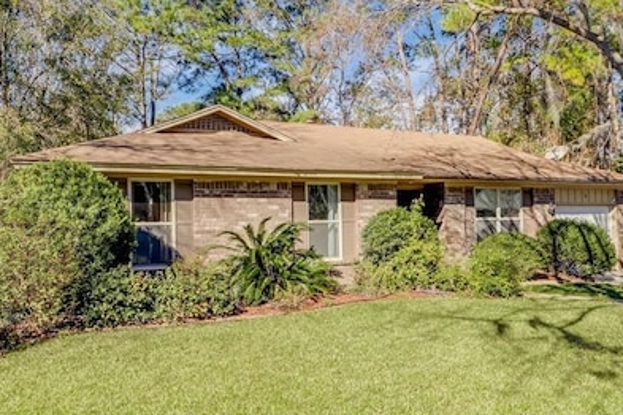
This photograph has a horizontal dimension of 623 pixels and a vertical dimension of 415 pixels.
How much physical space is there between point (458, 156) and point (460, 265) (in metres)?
4.28

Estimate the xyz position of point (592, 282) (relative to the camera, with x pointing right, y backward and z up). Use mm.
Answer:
(7154, -13409, -1913)

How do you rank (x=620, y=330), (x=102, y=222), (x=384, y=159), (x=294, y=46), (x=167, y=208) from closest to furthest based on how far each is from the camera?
(x=620, y=330) → (x=102, y=222) → (x=167, y=208) → (x=384, y=159) → (x=294, y=46)

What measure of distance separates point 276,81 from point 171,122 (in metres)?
13.4

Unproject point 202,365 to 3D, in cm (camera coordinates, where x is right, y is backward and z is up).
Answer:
(-124, -606, -179)

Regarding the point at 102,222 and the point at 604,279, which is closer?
the point at 102,222

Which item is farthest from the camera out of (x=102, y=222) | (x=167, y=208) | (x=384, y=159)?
(x=384, y=159)

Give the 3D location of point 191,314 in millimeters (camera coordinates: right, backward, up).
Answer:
(-2022, -8925, -1793)

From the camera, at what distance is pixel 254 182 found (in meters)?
11.5

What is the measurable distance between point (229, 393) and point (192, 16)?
2220cm

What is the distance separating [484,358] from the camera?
6.06 metres

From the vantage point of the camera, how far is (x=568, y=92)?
2269 centimetres

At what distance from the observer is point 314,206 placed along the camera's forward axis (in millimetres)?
12393

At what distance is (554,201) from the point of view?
15.4 metres

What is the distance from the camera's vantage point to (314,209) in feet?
40.6

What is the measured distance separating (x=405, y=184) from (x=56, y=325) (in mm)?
8662

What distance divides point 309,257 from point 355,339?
4160mm

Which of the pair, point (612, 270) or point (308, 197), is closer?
point (308, 197)

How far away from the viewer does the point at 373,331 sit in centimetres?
751

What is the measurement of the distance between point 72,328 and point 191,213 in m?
3.51

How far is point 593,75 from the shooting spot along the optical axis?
2127 centimetres

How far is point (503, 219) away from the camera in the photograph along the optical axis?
584 inches

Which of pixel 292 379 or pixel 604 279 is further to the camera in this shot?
pixel 604 279
